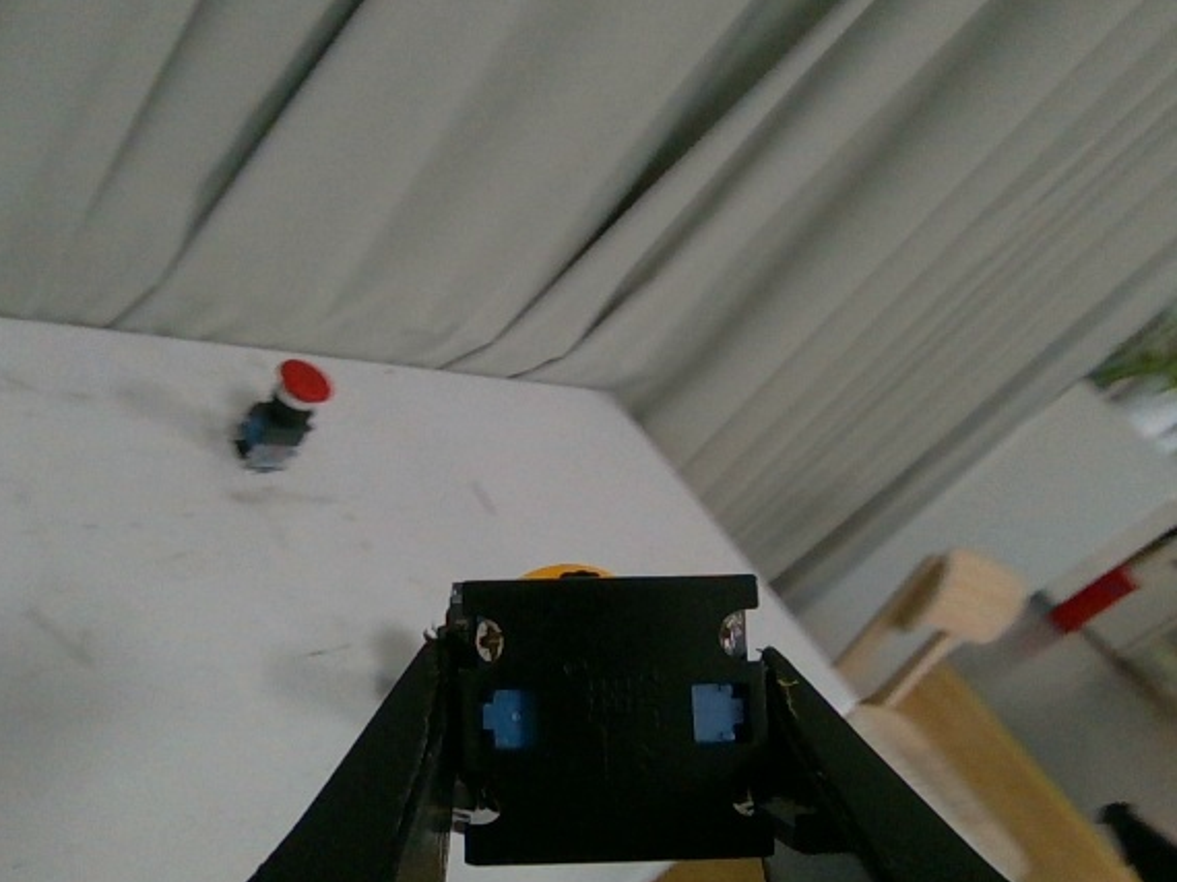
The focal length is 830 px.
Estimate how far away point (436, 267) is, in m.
0.67
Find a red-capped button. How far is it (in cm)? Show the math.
Position in the image: (306, 385)
Opposite edges: (281, 364), (326, 400)
Span in pixels = sqrt((326 - 281)**2 + (400 - 364)**2) = 58 px
True span ~ 3.7 cm
Distance from the camera = focal length * true span / span in pixels = 830 * 3.7 / 58 = 52.9 cm
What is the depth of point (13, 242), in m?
0.46
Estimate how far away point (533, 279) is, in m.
0.74
